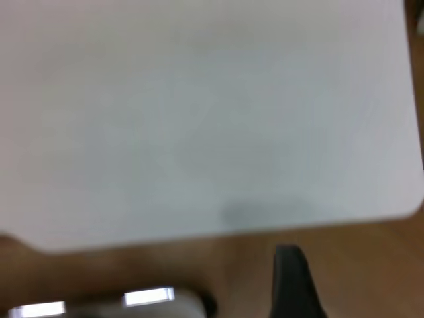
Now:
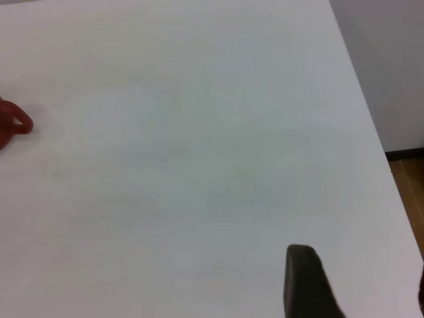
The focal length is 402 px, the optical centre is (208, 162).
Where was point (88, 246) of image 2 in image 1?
[62, 118]
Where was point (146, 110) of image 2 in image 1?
out of view
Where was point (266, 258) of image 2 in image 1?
[262, 139]
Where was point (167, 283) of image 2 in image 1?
[154, 162]
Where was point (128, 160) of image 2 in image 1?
[101, 12]
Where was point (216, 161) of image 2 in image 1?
[212, 18]
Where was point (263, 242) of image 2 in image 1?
[260, 121]
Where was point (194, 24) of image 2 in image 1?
out of view
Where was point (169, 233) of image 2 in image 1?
[155, 107]
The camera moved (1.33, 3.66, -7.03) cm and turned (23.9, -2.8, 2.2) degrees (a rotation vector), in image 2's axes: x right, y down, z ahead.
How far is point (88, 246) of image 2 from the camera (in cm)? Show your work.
Match in image 1: (62, 118)
Lens distortion: small
With the camera's turn undone = (62, 118) rotated by (-23.9, 2.8, -2.2) degrees = (80, 295)
Shift in y = 295 − 246 = 49 px
Pixels from centre = 295 − 162 = 133 px
Depth = (focal length × move down − pixels from centre × move ahead) ÷ shift = (402 × 3.66 − 133 × (-7.03)) ÷ 49 = (1471.32 − (-934.99)) ÷ 49 = 2406.31 ÷ 49 = 49.1 cm
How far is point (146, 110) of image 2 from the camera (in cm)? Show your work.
Match in image 1: out of view, so can't triangulate
Depth ≈ 58.1 cm
